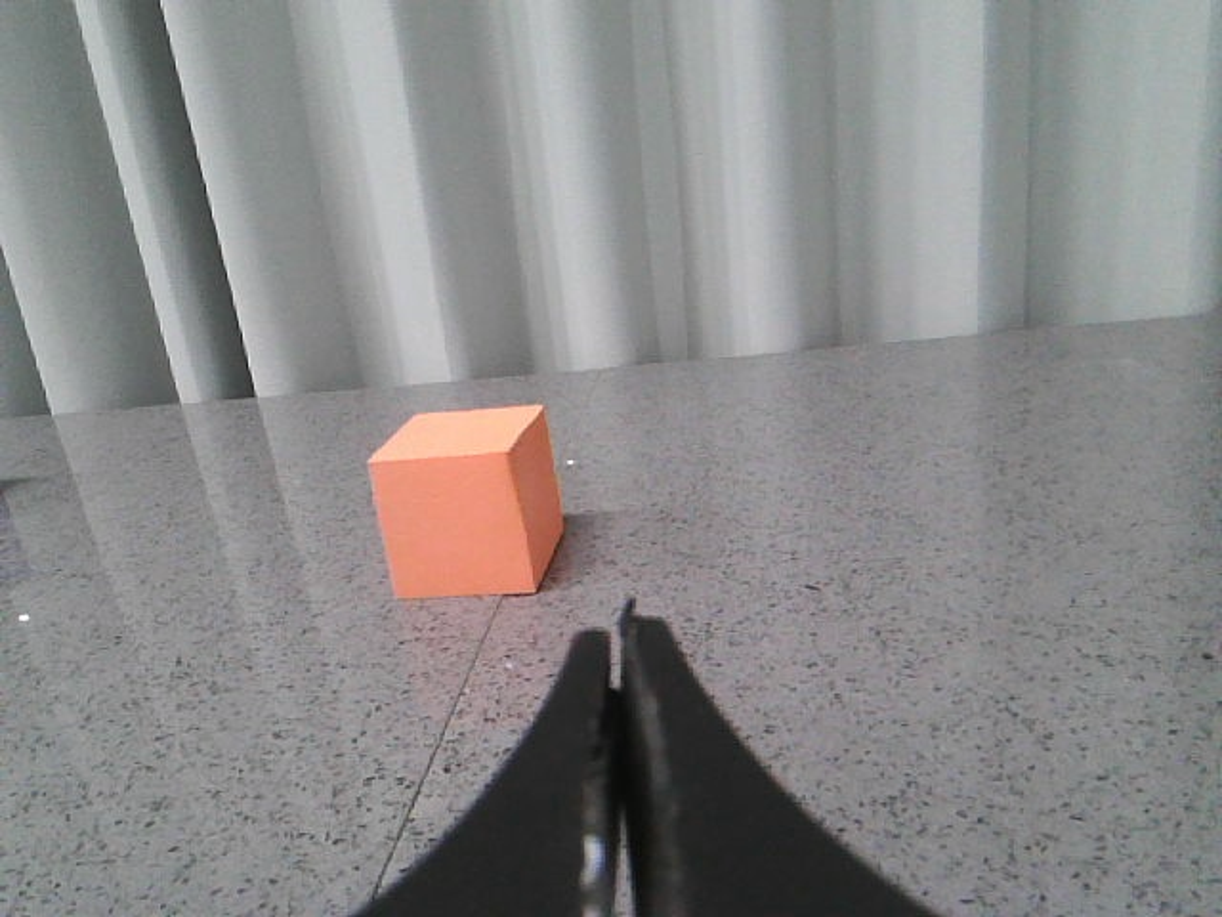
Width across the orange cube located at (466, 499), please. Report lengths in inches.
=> I'd say 3.3 inches.
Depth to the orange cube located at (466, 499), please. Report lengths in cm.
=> Depth: 37.4 centimeters.
